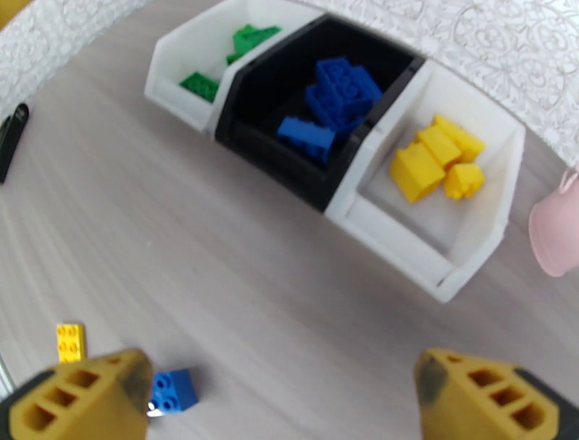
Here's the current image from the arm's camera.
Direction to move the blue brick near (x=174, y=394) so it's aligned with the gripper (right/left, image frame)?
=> Right.
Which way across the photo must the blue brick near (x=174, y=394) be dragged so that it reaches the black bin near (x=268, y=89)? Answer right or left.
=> Right.
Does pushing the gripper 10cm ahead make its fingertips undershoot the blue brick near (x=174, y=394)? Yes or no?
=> No.
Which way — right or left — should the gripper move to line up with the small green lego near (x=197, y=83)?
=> Left.
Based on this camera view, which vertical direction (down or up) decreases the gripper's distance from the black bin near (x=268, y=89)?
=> Up.
